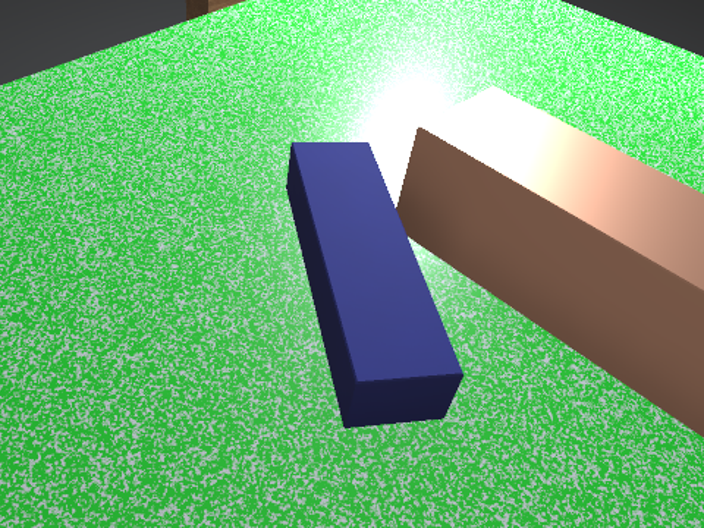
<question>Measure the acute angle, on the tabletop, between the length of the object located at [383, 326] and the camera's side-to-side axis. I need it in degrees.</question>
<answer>77</answer>
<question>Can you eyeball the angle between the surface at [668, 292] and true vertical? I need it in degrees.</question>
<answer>0</answer>
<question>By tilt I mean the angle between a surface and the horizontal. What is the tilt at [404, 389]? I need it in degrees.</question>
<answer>90</answer>
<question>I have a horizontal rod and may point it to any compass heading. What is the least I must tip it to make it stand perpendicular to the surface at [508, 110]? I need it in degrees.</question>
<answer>90</answer>
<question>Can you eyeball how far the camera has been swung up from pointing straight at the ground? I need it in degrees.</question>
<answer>47</answer>
